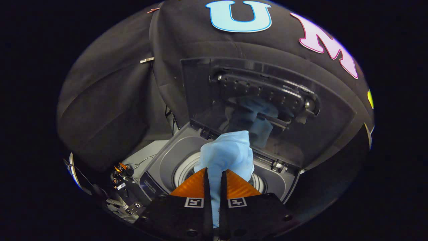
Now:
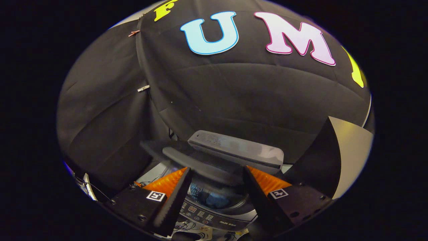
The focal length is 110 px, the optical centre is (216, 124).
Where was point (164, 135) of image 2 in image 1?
[159, 112]
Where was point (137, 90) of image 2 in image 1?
[140, 61]
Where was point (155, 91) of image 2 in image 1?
[159, 64]
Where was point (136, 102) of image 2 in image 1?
[136, 74]
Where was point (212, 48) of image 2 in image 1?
[239, 26]
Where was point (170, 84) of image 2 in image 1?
[177, 58]
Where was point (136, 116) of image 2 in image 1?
[133, 89]
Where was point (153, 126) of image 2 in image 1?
[149, 102]
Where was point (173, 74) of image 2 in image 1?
[184, 47]
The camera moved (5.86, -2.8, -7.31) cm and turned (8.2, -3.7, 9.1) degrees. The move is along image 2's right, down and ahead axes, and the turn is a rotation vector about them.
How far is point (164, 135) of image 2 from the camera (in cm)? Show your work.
Same point in image 1: (159, 112)
Lens distortion: too large to triangulate
Depth ≈ 108.2 cm
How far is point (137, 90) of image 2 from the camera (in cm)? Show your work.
Same point in image 1: (140, 61)
Lens distortion: too large to triangulate
Depth ≈ 68.3 cm
